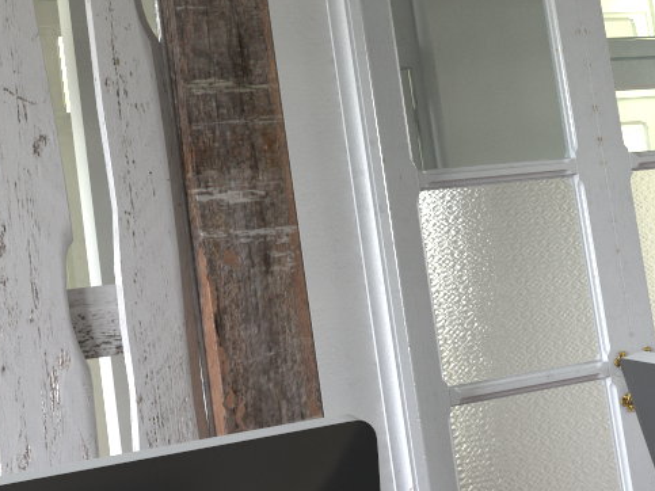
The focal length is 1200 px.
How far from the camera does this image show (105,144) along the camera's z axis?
2046 millimetres

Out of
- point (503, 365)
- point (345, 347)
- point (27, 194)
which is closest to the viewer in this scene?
point (27, 194)

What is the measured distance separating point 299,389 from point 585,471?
0.66 meters

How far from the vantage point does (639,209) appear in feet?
8.22

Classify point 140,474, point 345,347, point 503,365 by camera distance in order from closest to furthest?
point 140,474 → point 345,347 → point 503,365

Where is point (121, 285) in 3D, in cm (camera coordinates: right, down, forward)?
(-35, 7, 203)

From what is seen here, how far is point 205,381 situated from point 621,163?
998 millimetres

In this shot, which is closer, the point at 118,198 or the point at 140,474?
the point at 140,474

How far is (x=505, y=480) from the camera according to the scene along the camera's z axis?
230 centimetres

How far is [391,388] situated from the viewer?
7.05ft

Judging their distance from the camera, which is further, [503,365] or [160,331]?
[503,365]

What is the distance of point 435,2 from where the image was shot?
236cm

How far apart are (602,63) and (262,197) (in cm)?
85

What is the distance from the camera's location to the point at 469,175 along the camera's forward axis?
2.33 m

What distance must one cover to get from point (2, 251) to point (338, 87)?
663mm

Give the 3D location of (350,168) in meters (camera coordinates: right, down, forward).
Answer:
(0.04, -0.14, 2.17)

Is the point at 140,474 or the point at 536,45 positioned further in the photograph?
the point at 536,45

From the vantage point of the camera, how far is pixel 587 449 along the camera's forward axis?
7.83 feet

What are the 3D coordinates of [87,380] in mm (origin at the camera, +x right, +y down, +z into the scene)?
(-394, 221, 1984)

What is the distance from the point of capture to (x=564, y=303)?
2404 mm

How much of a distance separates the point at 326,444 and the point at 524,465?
4.93 feet

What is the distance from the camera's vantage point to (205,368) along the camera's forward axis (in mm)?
2083

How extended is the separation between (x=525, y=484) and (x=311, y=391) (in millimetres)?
508
